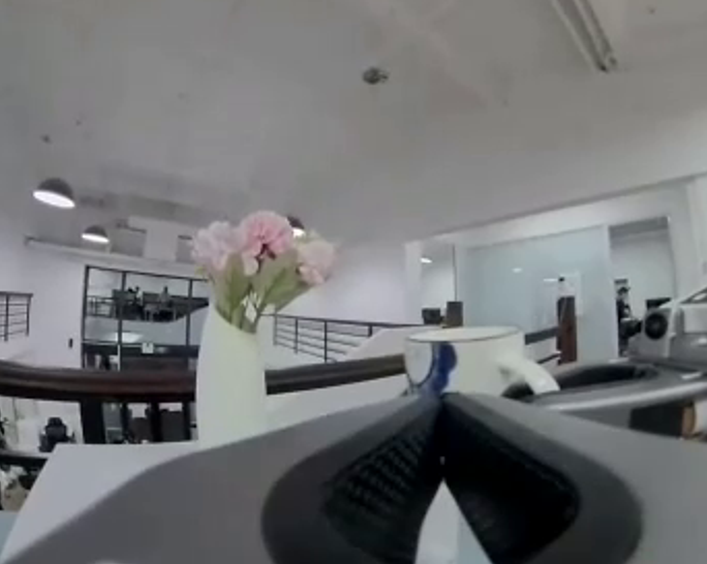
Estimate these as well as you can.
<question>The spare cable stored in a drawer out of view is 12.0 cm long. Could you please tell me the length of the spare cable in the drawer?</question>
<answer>The spare cable in the drawer is 12.0 cm long.</answer>
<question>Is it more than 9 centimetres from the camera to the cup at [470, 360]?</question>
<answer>yes</answer>
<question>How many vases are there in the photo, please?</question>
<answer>One vase</answer>
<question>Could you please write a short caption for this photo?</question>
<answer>A gripper's view of a bright indoor space, with tableware and flowers near a railing.</answer>
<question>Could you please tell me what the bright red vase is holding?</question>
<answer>The vase is actually white or pale rather than bright red, and it is holding pink flowers with green leaves.</answer>
